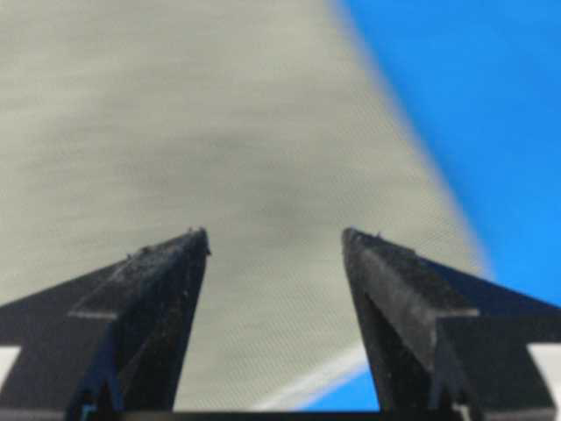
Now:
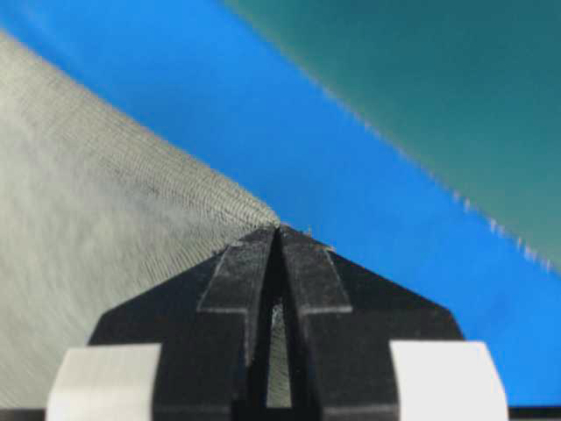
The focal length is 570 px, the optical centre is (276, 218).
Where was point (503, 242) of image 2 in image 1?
out of view
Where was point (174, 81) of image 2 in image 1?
out of view
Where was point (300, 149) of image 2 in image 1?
out of view
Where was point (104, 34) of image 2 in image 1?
out of view
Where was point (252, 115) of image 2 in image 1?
out of view
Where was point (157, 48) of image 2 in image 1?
out of view
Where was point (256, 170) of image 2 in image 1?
out of view
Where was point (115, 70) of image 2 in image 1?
out of view
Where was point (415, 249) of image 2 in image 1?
out of view
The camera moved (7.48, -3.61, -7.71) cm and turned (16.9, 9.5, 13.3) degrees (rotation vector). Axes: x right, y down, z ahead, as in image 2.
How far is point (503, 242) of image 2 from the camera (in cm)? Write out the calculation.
In image 1: out of view, so can't triangulate
Depth by eye ≈ 39.7 cm
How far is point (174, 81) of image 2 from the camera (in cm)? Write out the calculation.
In image 1: out of view, so can't triangulate
Depth by eye ≈ 44.7 cm
